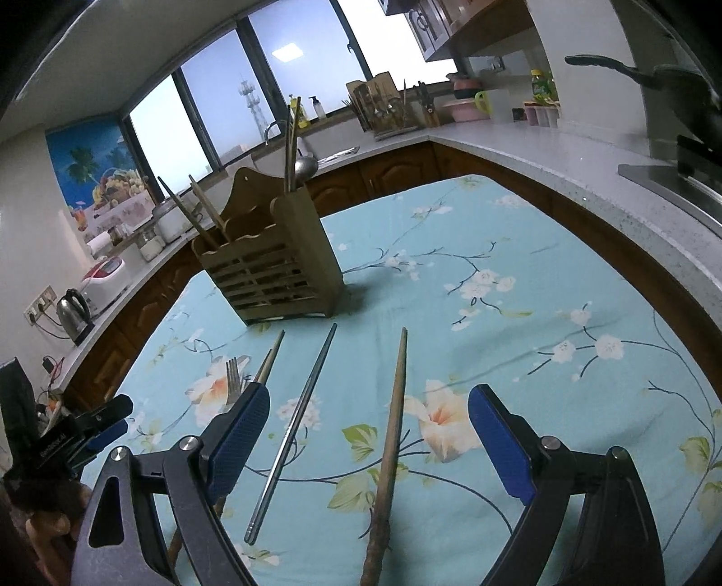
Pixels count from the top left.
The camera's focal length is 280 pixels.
Is the surface at (325, 323) in front of the surface at (276, 409), as seen from the camera? (yes/no)

No.

Based on this photo, what's the distance between the surface at (148, 423) and the surface at (219, 377)? Measure in millimetres. A rough figure will do. Just the number.

139

is the surface at (447, 296) behind the surface at (361, 270) depth-wise
(yes/no)

No.

How far into the scene is the surface at (385, 325), counting from the camera? Measure in millimetres. A rough figure will do. Just the number.

260

Depth to the surface at (148, 423), please. Measure in millimetres. A rough figure will do. Just the number.

261

what is distance of the surface at (219, 377) to the camera
Measure in millimetres. A rough figure will do. Just the number.

287

